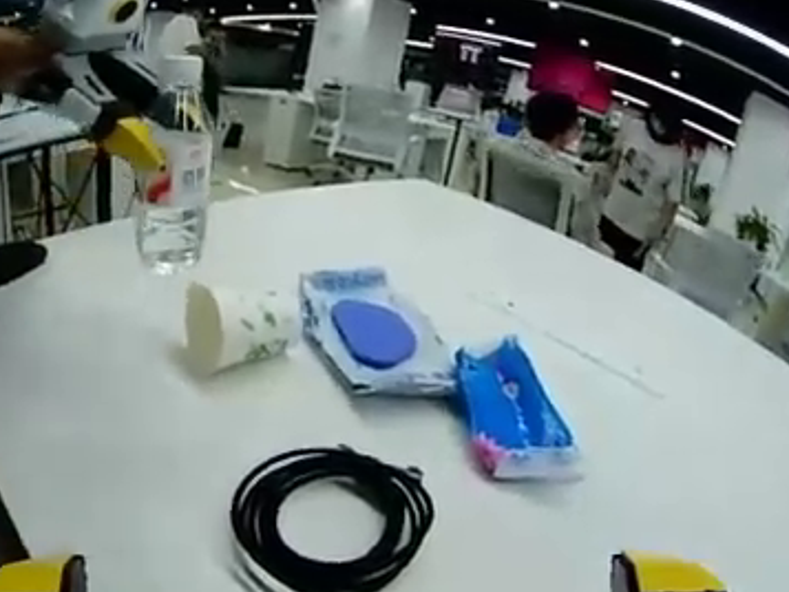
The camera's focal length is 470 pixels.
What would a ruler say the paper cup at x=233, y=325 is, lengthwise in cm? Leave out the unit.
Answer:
9.5
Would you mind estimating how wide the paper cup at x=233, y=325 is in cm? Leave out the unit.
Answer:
5.8
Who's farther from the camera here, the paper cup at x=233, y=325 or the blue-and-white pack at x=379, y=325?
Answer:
blue-and-white pack
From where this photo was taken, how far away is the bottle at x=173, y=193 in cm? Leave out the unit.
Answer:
31.0
